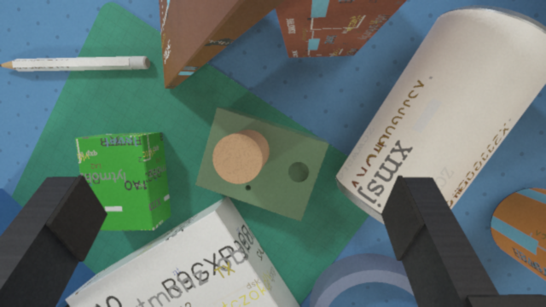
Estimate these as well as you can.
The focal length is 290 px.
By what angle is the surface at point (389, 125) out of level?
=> Roughly 58°
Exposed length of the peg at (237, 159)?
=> Roughly 3.3cm
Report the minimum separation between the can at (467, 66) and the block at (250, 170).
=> Roughly 1.1cm
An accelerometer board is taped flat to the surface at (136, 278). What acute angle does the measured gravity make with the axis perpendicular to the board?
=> Roughly 0°
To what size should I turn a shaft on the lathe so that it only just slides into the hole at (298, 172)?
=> Roughly 1.4cm
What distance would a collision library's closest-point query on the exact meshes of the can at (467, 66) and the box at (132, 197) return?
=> Roughly 13.1cm
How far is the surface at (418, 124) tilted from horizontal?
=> Roughly 33°
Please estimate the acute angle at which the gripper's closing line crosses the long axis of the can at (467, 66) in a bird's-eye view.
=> Roughly 60°
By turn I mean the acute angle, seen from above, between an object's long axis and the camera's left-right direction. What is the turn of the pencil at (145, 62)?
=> Roughly 0°
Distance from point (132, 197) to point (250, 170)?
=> Roughly 10.1cm
